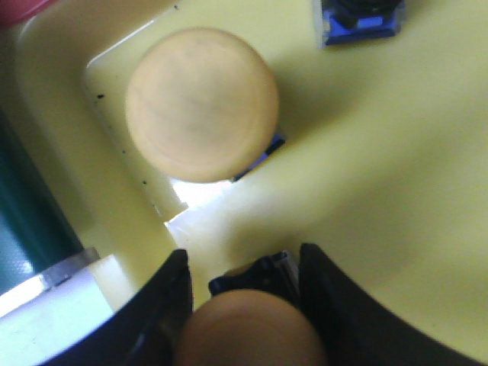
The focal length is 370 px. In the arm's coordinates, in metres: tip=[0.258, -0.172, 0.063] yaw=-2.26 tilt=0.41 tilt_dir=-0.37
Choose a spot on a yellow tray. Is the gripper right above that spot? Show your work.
Yellow tray: at (377, 178)
Spot straight below the gripper: (248, 276)
Offset right in the image ≈ 0.050 m
Offset up in the image ≈ 0.030 m
Image right, in the arm's axes = (cos(yaw), sin(yaw)) = (cos(-2.26), sin(-2.26)) = (-0.636, -0.772)
Image up, in the arm's axes = (-sin(yaw), cos(yaw)) = (0.772, -0.636)
Move = offset right × image right + offset up × image up = 0.050 × (-0.636, -0.772) + 0.030 × (0.772, -0.636) = (-0.009, -0.058) m
Goal = tip + move = (0.258, -0.172) + (-0.009, -0.058) = (0.249, -0.230) m
Distance to move = √((-0.009)² + (-0.058)²) = 0.059 m
Lined up (within 0.02 m)? 0.059 ≥ 0.02, so no
